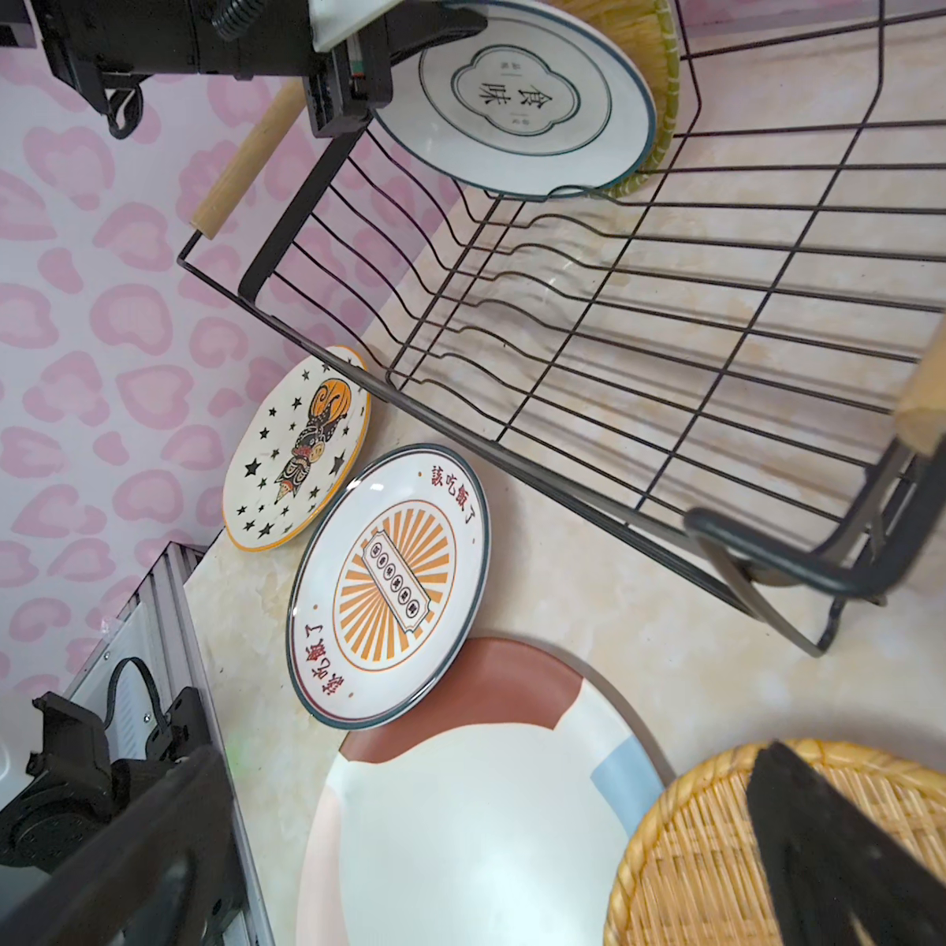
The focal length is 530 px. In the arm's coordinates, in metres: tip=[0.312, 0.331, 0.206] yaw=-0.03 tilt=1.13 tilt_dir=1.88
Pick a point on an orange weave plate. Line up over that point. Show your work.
Orange weave plate: at (716, 859)
Spot straight below the gripper: (737, 806)
Gap right in the picture ≈ -0.009 m
Gap up in the picture ≈ -0.018 m
Picture right, in the arm's axes = (cos(yaw), sin(yaw)) = (cos(-0.03), sin(-0.03)) = (1.000, -0.030)
Picture up, in the arm's axes = (-sin(yaw), cos(yaw)) = (0.030, 1.000)
Move = gap right · picture right + gap up · picture up = -0.009 · (1.000, -0.030) + (-0.018) · (0.030, 1.000) = (-0.010, -0.018) m
Goal = tip + move = (0.312, 0.331) + (-0.010, -0.018) = (0.302, 0.313) m
Length of the move = √((-0.010)² + (-0.018)²) = 0.021 m
Lined up before the move (within 0.02 m)? 0.021 ≥ 0.02, so no
